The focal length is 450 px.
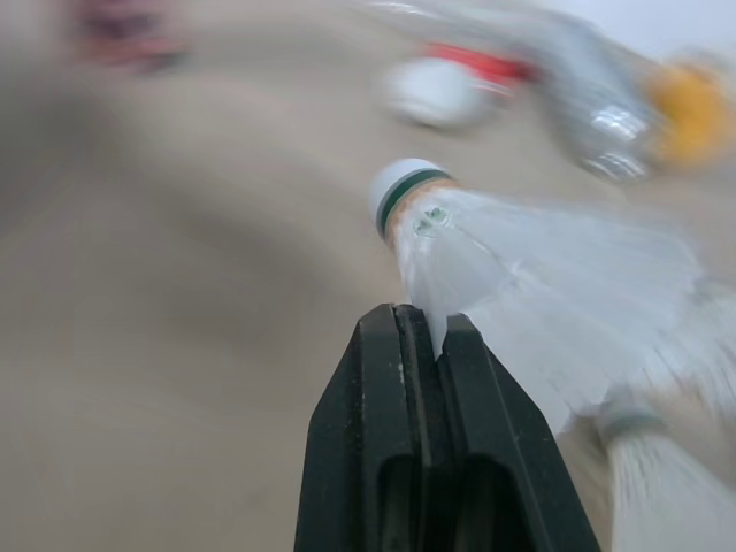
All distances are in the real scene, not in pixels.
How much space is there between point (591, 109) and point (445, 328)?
323mm

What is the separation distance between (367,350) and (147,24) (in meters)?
0.287

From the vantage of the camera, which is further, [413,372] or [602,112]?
[602,112]

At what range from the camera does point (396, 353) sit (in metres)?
0.070

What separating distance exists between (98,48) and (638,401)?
343 millimetres

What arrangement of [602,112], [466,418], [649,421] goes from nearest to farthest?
[466,418], [649,421], [602,112]

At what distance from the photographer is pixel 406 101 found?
0.321m

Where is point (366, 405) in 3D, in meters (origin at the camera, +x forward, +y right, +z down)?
(0.061, 0.000, 0.017)

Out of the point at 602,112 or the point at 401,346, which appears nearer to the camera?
the point at 401,346

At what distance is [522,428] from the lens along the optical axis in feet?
0.200

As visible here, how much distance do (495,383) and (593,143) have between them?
1.030ft

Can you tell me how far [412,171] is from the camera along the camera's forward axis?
0.125 meters

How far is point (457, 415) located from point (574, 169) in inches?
12.85

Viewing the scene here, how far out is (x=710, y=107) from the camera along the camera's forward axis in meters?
0.323

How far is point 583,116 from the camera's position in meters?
0.328

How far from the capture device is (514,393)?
0.066 meters

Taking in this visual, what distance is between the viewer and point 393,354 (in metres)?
0.069

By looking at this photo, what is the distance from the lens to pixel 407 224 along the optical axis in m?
0.112

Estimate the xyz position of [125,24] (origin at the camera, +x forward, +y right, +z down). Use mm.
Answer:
(258, -142, -148)

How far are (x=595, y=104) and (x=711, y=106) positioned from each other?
0.081 m

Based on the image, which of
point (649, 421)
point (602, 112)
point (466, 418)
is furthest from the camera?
point (602, 112)

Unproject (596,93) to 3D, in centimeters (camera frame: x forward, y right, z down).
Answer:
(33.7, 17.1, -14.0)
